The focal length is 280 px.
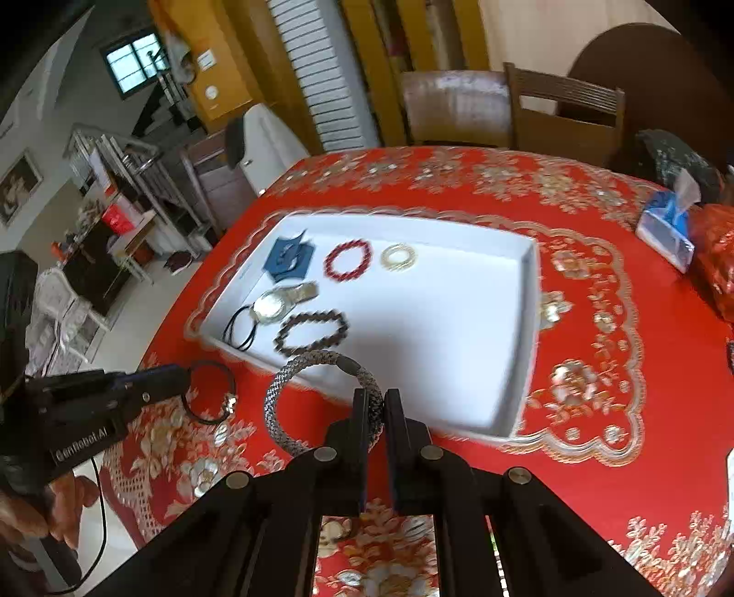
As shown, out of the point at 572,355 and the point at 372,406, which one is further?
the point at 572,355

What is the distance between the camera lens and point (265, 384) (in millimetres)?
272

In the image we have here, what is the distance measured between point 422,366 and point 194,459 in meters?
0.261

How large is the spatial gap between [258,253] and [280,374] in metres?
0.274

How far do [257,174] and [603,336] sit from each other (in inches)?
39.91

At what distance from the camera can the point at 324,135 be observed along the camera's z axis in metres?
0.979

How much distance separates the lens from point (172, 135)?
212.9 cm

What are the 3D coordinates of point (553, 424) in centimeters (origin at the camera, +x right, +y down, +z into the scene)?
(14.9, 8.0, 18.6)

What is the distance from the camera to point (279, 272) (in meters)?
0.329

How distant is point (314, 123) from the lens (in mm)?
934

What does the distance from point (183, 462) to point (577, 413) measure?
394 millimetres

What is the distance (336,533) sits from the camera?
17.5 cm

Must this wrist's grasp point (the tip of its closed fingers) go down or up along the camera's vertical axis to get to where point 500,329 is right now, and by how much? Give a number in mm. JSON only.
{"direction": "up", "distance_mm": 34}

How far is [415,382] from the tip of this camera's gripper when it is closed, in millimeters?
114

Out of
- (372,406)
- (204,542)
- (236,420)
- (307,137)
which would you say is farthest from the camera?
(307,137)

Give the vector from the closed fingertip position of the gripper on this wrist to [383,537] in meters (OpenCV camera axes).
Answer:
(0.009, 0.124, 0.042)

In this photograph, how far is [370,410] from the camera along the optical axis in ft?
0.387

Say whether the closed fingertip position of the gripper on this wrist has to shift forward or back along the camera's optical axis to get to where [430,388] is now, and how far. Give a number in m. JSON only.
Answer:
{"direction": "forward", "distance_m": 0.101}

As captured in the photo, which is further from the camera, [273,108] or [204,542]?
[273,108]

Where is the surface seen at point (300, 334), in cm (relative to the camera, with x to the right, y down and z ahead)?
(-7.4, 0.9, 29.4)

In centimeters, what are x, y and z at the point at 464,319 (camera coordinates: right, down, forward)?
(8.9, -0.6, 25.8)

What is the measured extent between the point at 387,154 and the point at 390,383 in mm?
489

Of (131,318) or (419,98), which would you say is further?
(131,318)

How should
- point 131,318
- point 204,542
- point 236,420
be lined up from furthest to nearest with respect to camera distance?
point 131,318, point 236,420, point 204,542

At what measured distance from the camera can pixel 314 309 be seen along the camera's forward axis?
0.307m

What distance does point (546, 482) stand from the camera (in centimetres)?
16.2

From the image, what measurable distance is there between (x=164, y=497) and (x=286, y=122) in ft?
4.014
